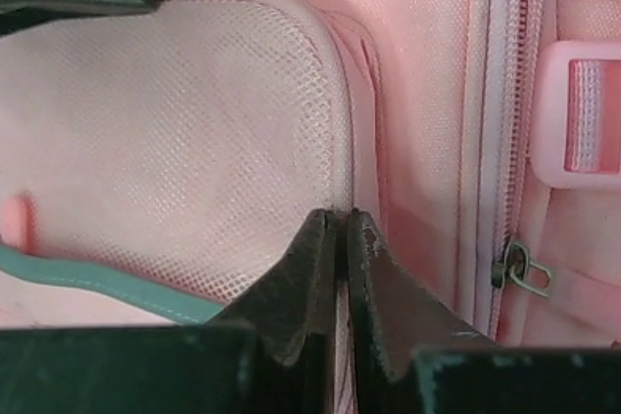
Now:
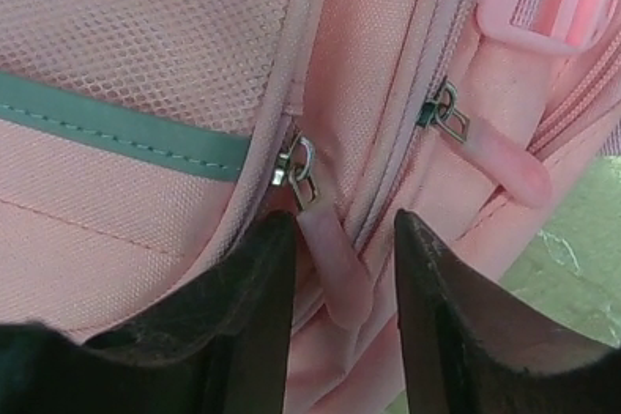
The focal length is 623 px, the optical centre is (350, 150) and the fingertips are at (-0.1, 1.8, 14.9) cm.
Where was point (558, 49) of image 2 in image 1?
out of view
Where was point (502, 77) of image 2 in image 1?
[590, 220]
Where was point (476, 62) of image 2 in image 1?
[555, 211]
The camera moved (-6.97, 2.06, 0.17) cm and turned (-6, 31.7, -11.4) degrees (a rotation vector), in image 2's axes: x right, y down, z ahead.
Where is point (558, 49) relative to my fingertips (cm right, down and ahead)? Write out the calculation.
Match in image 1: out of view, so can't triangulate
Estimated depth ≈ 15.0 cm
Right of the camera = (x − centre x) × depth ÷ focal length = (558 − 350) × 15.0 ÷ 623 = 5.0 cm
Down from the camera = (y − centre y) × depth ÷ focal length = (49 − 150) × 15.0 ÷ 623 = -2.4 cm
Offset = (right, down, depth) − fingertips = (5.0, -2.4, 15.0) − (-0.1, 1.8, 14.9) = (5.1, -4.2, 0.1) cm
If I closed now, would that point be between the fingertips? no
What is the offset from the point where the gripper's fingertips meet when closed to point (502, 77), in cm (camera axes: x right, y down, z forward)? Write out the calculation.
Match in image 1: (590, 220)
Lens distortion: small
With the camera's turn undone = (590, 220) rotated by (6, -31.7, 11.4) degrees = (223, 161)
Parallax in x = 223 − 502 = -279 px
Pixels from centre = 223 − 350 = -127 px
Depth = (focal length × move right − pixels from centre × move ahead) ÷ parallax = (623 × (-6.97) − (-127) × 0.17) ÷ (-279) = (-4342.31 − (-21.59)) ÷ (-279) = -4320.72 ÷ (-279) = 15.5 cm
Right of the camera = (x − centre x) × depth ÷ focal length = (502 − 350) × 15.5 ÷ 623 = 3.8 cm
Down from the camera = (y − centre y) × depth ÷ focal length = (77 − 150) × 15.5 ÷ 623 = -1.8 cm
Offset = (right, down, depth) − fingertips = (3.8, -1.8, 15.5) − (-0.1, 1.8, 14.9) = (3.9, -3.6, 0.6) cm
If I closed now, would that point be between the fingertips? no
